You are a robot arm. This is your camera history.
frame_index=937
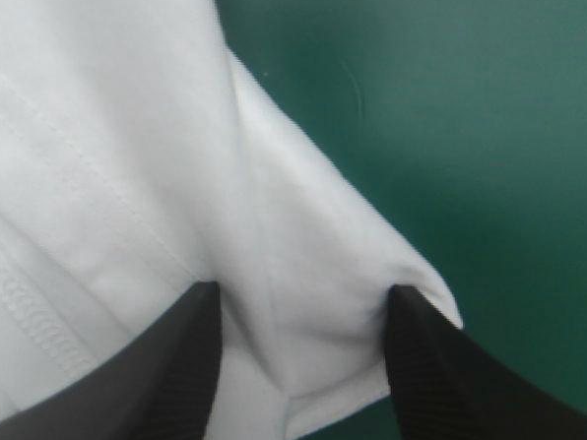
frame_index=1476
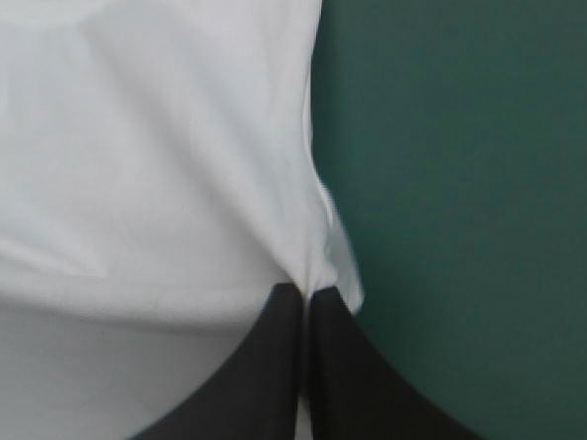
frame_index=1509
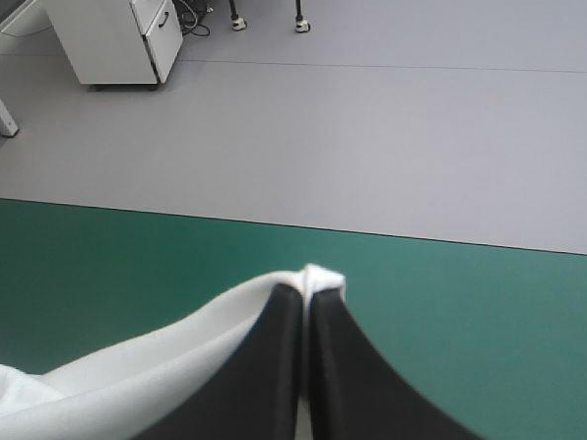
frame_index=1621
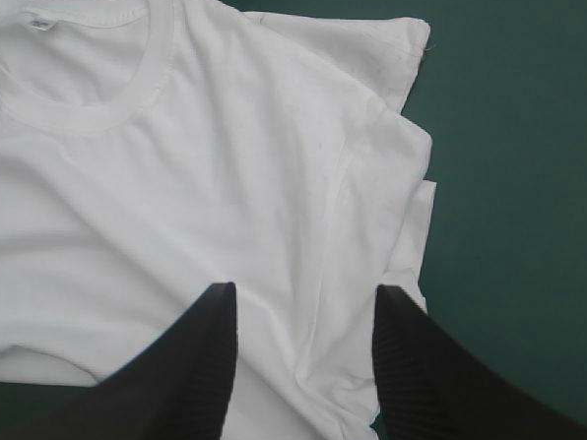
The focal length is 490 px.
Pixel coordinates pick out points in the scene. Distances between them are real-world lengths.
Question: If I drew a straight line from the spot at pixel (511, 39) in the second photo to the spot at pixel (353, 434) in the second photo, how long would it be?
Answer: 30.3 cm

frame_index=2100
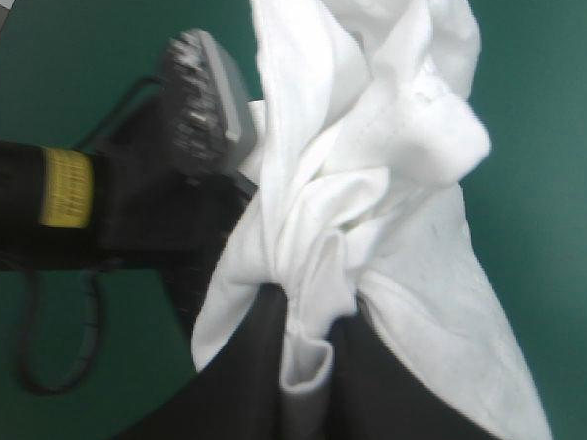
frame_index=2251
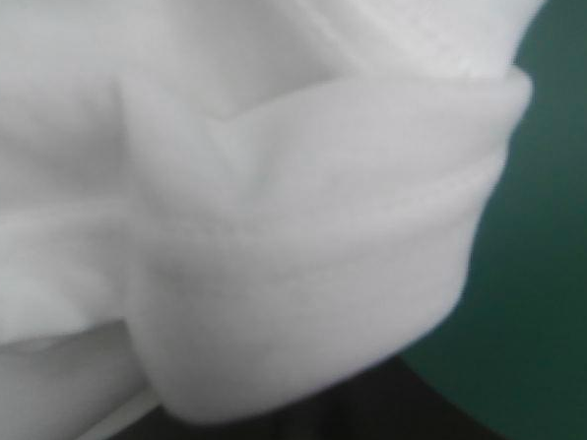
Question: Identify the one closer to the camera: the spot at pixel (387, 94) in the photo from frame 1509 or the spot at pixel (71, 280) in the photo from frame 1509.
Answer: The spot at pixel (71, 280) in the photo from frame 1509

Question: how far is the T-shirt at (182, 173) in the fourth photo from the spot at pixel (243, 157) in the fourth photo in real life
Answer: 4.7 cm

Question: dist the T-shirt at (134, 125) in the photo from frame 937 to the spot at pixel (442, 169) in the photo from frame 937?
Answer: 6.7 cm

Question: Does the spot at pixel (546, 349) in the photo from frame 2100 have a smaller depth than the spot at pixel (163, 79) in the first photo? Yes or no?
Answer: No

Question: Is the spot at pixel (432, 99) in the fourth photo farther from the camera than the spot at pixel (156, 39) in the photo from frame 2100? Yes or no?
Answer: No

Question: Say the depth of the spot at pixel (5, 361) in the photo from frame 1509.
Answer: 60.3 cm

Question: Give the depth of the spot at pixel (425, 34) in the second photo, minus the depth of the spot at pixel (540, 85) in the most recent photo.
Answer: 18.2 cm

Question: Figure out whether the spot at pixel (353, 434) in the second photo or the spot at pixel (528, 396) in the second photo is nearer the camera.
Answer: The spot at pixel (353, 434) in the second photo

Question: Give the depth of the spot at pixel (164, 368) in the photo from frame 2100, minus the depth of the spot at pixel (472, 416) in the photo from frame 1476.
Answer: 10.8 cm

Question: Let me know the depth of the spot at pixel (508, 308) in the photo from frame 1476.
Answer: 29.8 cm

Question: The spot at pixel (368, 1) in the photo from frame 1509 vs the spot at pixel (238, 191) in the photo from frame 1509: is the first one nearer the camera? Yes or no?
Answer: No

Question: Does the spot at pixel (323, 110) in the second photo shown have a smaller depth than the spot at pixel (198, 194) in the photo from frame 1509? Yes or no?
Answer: Yes

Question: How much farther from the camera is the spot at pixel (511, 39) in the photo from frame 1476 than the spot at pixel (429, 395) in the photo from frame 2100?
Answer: 22.6 cm

